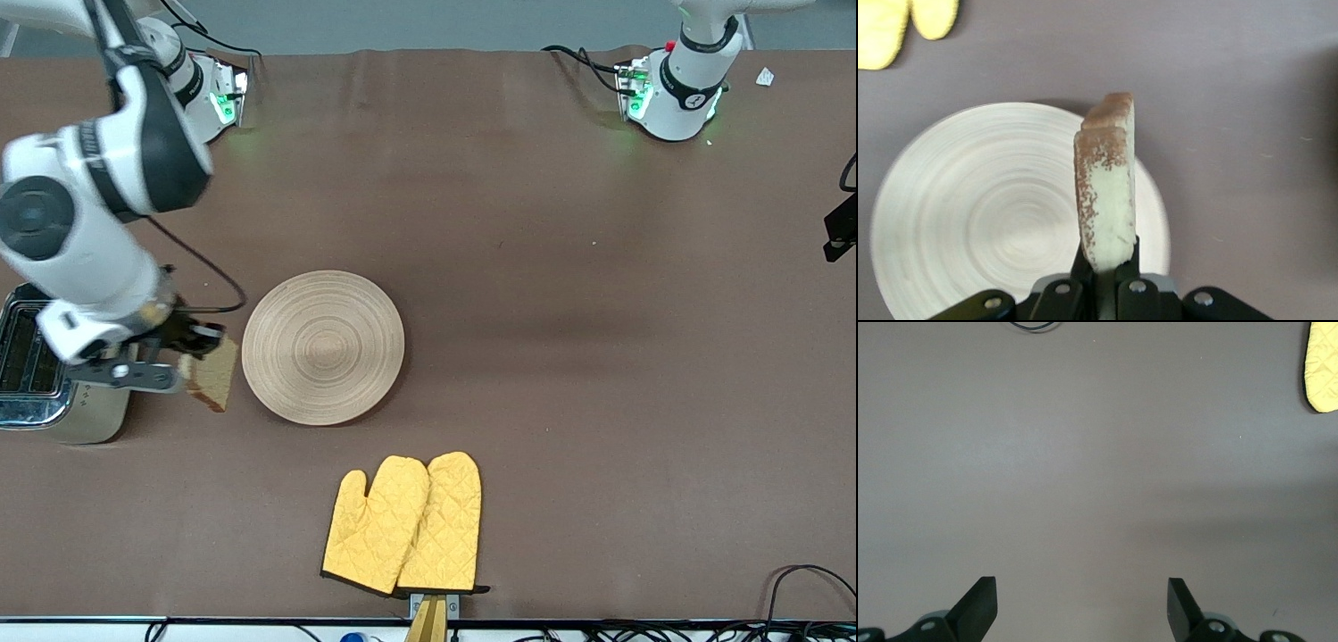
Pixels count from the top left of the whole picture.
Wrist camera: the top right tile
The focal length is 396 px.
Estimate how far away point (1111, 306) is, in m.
0.127
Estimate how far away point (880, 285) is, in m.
0.425
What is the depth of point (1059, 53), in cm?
42.5
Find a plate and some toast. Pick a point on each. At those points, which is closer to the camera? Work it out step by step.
Plate: at (992, 213), depth ≈ 43.6 cm
Toast: at (1106, 183), depth ≈ 12.3 cm
Comparison: 12.3 < 43.6
Answer: toast
